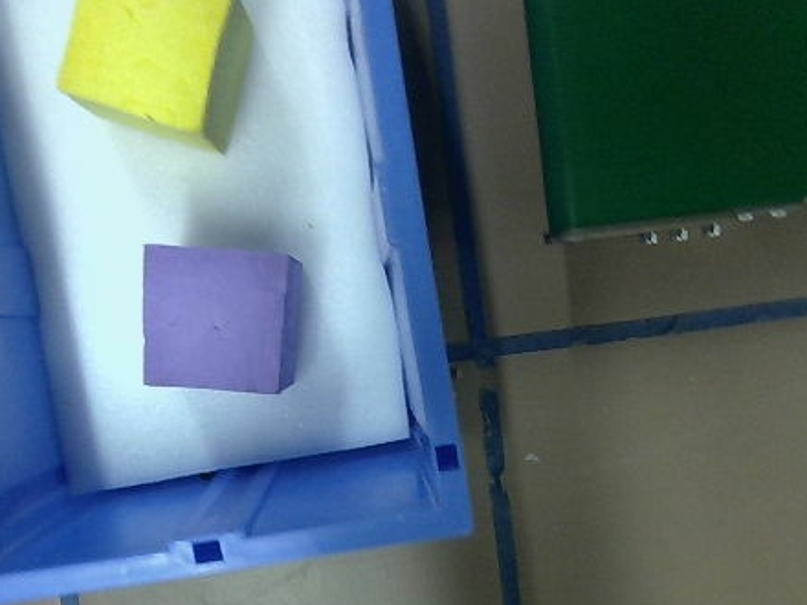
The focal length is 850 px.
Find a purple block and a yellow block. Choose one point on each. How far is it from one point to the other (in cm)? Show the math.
Purple block: pixel (221, 316), depth ≈ 35.9 cm
Yellow block: pixel (149, 54), depth ≈ 34.7 cm
Offset across the image ≈ 10.9 cm
Depth offset = 35.9 - 34.7 = 1.2 cm
Total distance = √(offset across the image² + depth offset²) = √(10.9² + 1.2²) = 11.0 cm
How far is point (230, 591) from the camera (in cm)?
46.7
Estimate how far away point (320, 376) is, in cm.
42.4
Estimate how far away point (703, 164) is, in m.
0.38
